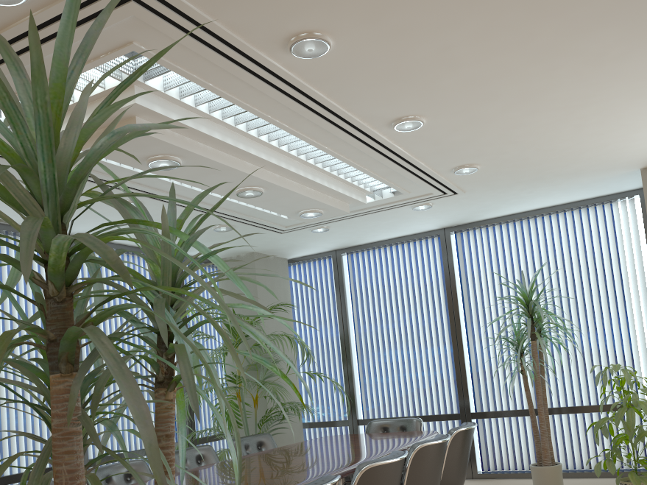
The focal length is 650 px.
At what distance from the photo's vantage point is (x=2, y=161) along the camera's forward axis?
4.53 m

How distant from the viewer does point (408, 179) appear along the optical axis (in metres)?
5.89

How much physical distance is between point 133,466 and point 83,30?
3.34 m

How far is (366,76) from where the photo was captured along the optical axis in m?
3.83

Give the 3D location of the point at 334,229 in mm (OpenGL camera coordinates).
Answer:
(129, 139, -7553)

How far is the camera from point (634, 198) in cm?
714

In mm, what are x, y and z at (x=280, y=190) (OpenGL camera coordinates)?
(-341, 400, -5204)

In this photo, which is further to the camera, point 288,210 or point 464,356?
point 464,356

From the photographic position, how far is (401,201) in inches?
258

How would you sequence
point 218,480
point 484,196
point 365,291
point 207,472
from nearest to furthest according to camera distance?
point 218,480 < point 207,472 < point 484,196 < point 365,291

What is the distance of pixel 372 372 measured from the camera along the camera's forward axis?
832 centimetres

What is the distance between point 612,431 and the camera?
6077 mm

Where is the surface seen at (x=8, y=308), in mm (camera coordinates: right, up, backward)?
(-2909, -614, -6003)

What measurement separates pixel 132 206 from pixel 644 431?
18.7 ft

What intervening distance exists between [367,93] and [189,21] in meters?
1.29

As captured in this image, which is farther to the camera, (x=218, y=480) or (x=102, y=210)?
(x=102, y=210)

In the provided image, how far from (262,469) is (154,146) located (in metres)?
2.32

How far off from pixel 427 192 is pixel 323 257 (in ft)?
8.97

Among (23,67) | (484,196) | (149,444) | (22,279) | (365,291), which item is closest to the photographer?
(149,444)

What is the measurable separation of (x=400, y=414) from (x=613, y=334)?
2.70 m

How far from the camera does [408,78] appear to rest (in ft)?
12.8

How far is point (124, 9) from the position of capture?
295 centimetres

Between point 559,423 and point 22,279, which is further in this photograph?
point 559,423
